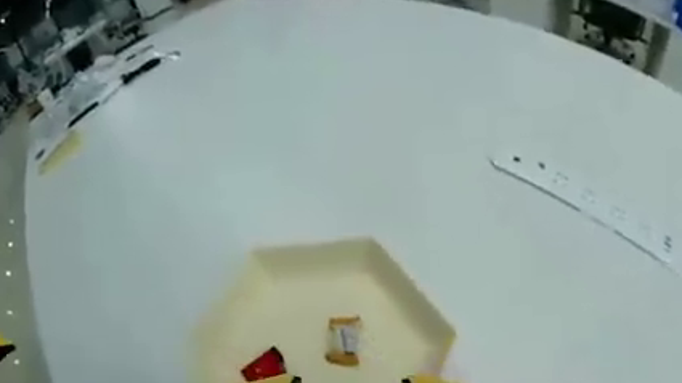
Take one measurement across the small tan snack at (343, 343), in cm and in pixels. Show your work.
Actual span: about 4.1 cm
Edge pixels: (342, 366), (345, 316)
Apparent span = sqrt((345 - 342)^2 + (366 - 316)^2) = 50 px
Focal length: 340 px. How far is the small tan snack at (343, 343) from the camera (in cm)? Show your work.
Distance from the camera = focal length * actual span / apparent span = 340 * 4.1 / 50 = 27.9 cm
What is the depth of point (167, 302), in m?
0.32
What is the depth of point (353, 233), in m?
0.34
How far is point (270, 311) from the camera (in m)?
0.30
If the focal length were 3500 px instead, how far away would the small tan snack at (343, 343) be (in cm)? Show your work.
Distance from the camera = focal length * actual span / apparent span = 3500 * 4.1 / 50 = 287.0 cm
